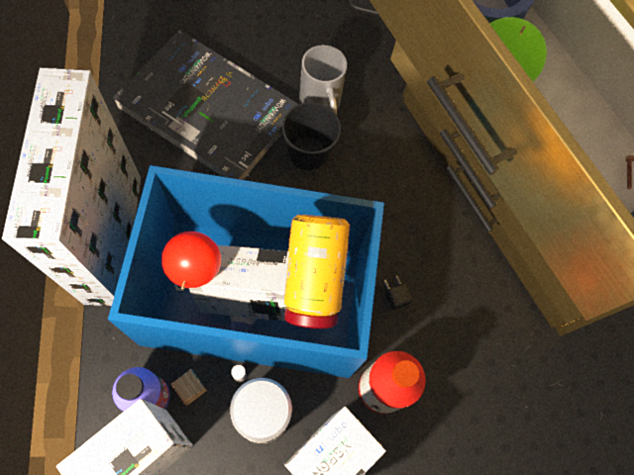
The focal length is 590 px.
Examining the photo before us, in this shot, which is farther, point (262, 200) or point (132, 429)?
point (262, 200)

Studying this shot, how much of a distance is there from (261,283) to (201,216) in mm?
180

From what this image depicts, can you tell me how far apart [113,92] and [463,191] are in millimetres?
586

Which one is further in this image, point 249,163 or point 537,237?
point 249,163

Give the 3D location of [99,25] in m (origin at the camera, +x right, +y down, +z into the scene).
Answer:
(-0.727, -0.710, 1.976)

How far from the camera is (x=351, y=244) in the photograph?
0.89 meters

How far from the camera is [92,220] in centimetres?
70.0

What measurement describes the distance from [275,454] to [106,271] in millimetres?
332

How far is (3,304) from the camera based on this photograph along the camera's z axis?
1390 mm

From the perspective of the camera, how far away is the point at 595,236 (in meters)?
0.51

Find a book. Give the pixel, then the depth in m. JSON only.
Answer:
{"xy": [206, 106], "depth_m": 0.946}

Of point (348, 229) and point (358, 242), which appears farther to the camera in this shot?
point (358, 242)

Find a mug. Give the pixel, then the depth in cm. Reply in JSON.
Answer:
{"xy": [323, 69], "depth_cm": 96.9}

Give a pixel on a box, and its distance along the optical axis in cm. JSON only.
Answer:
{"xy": [73, 188], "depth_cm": 63.3}

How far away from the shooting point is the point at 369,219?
2.575 feet

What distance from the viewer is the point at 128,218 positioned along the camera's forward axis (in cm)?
86.0

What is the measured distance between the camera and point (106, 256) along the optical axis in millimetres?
761

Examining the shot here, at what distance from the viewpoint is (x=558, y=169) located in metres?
0.52

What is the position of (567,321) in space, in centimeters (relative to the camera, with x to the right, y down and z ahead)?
(30.5, 10.2, 72.1)

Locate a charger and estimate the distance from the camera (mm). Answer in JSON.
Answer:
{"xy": [398, 295], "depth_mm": 862}

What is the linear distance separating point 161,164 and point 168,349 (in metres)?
0.29
